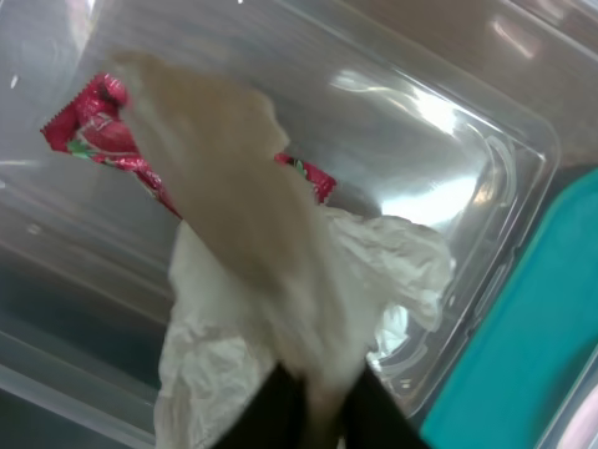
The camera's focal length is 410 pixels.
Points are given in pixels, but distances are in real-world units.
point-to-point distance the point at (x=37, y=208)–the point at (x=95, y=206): 0.031 meters.
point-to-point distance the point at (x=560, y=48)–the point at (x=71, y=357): 0.326 meters.
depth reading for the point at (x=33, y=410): 0.244 meters.
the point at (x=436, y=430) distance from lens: 0.236 meters.
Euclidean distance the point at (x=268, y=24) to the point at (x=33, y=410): 0.257 meters.
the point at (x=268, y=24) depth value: 0.214 meters.
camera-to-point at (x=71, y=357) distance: 0.239 meters.
